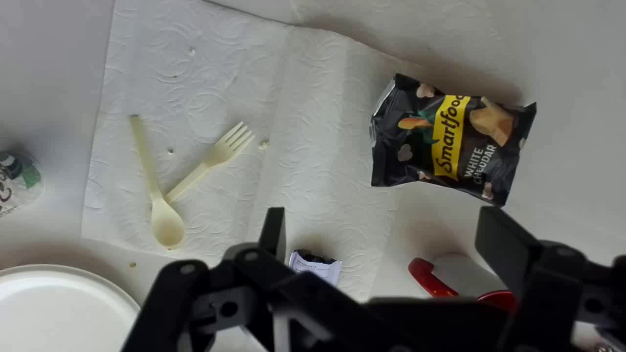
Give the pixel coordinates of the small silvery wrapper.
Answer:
(315, 267)

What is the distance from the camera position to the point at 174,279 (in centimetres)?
10.3

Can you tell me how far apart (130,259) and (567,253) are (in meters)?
0.423

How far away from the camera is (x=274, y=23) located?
370 millimetres

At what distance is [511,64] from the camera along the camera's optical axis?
0.384 metres

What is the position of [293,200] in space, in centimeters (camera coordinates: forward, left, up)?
(40.5, 2.5, -2.6)

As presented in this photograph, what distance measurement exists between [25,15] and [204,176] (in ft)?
0.772

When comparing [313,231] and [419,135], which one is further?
[313,231]

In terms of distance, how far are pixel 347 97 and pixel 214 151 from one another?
15.5 cm

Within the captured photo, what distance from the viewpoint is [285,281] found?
96mm

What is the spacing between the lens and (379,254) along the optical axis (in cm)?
42.0

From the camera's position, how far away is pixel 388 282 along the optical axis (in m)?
0.427

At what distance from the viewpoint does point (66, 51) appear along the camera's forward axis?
14.48 inches

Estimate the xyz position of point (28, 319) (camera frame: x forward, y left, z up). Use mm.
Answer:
(406, 324, -161)

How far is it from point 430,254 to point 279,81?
0.860 ft

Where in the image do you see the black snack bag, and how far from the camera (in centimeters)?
(447,142), 35.9 centimeters

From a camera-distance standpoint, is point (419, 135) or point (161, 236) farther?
point (161, 236)

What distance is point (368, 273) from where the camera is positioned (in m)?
0.425
